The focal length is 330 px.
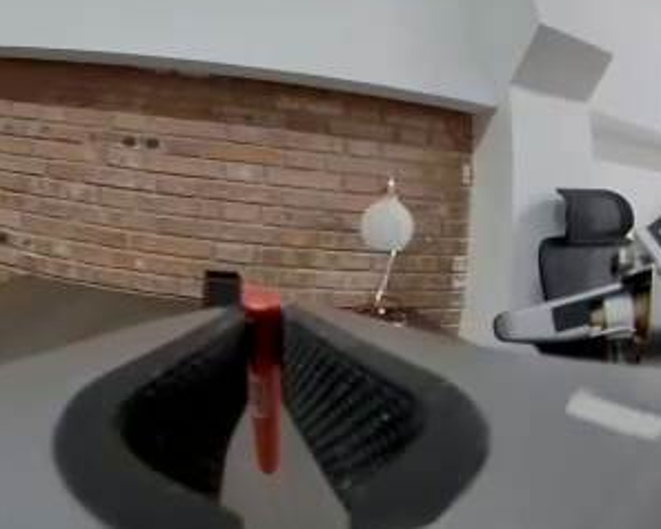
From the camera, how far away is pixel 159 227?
87.1 cm

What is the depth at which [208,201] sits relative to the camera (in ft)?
2.95

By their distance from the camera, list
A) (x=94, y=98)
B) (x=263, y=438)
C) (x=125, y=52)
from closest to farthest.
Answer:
(x=263, y=438) < (x=125, y=52) < (x=94, y=98)

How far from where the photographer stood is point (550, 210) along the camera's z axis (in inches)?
40.46

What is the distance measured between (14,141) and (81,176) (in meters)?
0.26

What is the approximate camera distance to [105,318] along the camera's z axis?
675 millimetres

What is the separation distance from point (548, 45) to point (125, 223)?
1365 mm

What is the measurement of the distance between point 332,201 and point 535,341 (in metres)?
0.79

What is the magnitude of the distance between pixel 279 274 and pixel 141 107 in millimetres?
646

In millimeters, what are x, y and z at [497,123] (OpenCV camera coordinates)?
(559, -416, 1005)

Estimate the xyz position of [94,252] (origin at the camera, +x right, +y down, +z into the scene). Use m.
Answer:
(-0.661, 0.005, 0.826)

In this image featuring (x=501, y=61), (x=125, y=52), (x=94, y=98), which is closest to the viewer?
(x=125, y=52)

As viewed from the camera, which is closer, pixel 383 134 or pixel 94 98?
pixel 94 98

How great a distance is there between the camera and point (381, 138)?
102.6cm

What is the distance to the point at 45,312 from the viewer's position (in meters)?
0.60

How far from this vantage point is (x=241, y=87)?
33.99 inches

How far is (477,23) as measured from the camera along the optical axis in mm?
929

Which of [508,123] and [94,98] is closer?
[94,98]

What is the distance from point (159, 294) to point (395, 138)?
34.15 inches

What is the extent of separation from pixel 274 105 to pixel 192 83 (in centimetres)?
26.2

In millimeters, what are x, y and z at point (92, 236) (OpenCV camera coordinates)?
(-668, -39, 815)

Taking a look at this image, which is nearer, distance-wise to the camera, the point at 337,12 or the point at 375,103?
the point at 337,12

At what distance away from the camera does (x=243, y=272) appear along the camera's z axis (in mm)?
968
